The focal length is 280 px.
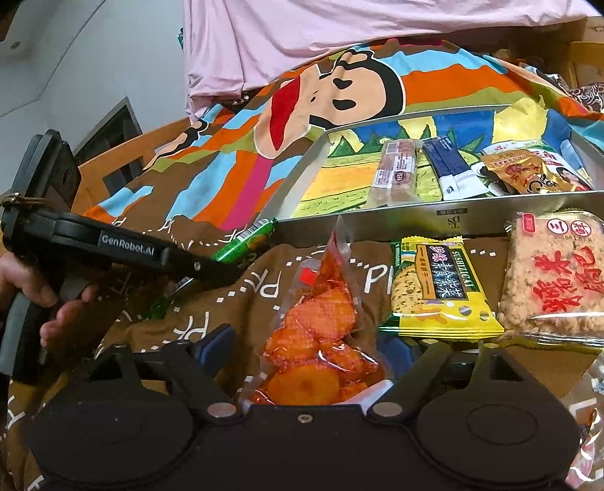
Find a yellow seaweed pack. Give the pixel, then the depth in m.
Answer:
(434, 291), 0.137 m

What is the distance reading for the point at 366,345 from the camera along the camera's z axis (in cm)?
13.8

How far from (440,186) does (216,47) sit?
890mm

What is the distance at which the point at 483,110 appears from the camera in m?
0.303

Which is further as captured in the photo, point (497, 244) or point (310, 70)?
point (310, 70)

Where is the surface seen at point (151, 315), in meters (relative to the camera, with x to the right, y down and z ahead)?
(-0.126, 0.045, 0.203)

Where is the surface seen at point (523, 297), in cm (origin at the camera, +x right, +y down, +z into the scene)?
(10.9, 1.8, 10.9)

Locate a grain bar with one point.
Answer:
(396, 170)

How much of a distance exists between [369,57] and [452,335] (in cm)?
62.5

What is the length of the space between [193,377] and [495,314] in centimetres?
14.4

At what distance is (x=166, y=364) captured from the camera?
7.3 cm

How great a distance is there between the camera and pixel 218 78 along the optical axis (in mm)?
706

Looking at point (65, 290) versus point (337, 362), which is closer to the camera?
point (337, 362)

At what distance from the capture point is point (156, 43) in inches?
35.78

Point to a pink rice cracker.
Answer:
(555, 287)

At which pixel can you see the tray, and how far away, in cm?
[415,223], 20.3 cm

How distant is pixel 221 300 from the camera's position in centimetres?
18.8

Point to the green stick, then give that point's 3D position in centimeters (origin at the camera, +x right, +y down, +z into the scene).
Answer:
(245, 242), at (-5.1, -1.6, 24.0)

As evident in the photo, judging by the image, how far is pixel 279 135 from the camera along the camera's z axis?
464 mm

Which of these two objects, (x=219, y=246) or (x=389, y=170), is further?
(x=219, y=246)

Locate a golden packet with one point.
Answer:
[525,172]

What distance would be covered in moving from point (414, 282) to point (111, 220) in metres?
0.493

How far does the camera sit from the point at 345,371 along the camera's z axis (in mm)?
115
